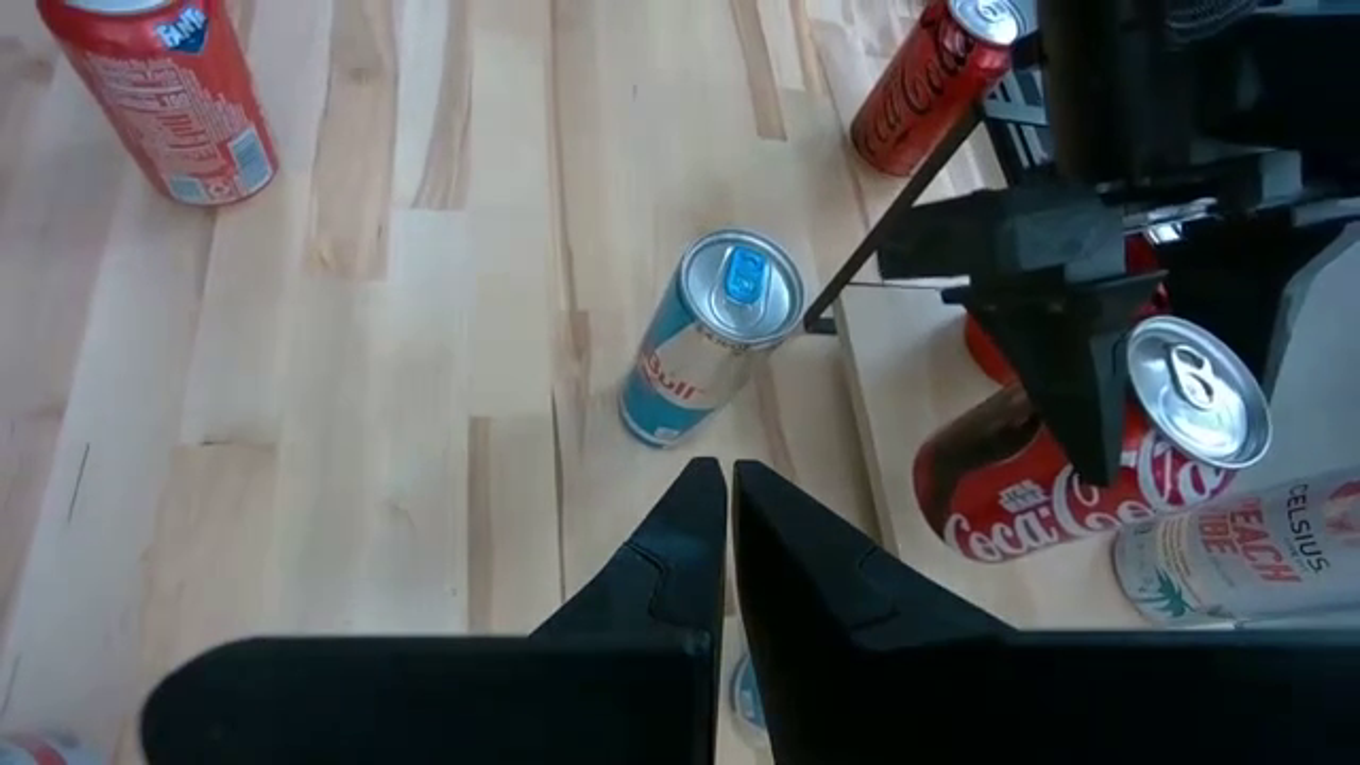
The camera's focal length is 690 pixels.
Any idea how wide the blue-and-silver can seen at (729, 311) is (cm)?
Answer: Somewhere near 5cm.
